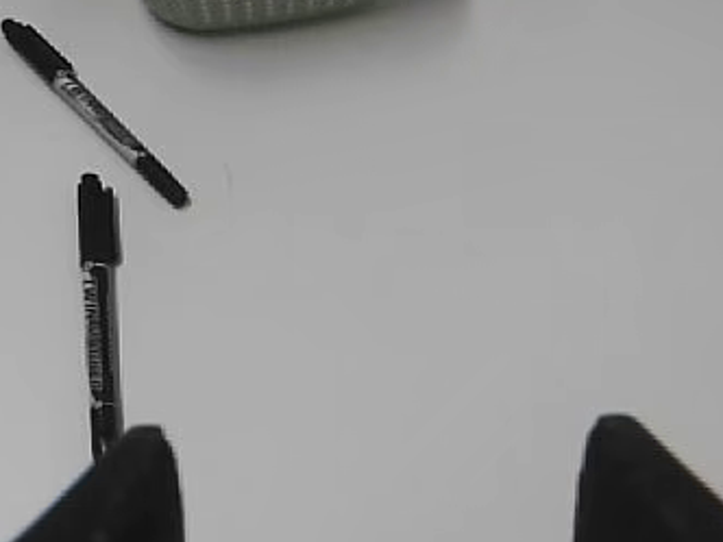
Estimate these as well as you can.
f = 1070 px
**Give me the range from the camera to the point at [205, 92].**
49.4 cm.

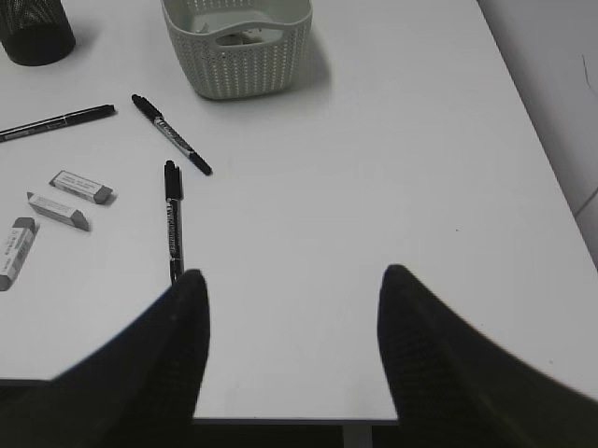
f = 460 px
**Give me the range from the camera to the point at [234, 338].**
35.2 cm.

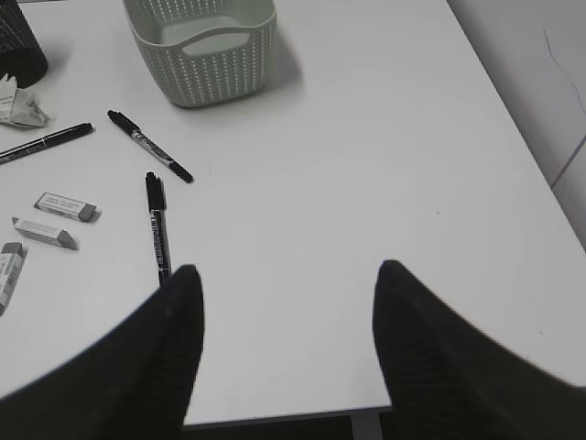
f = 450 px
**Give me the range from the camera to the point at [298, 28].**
60.0 cm.

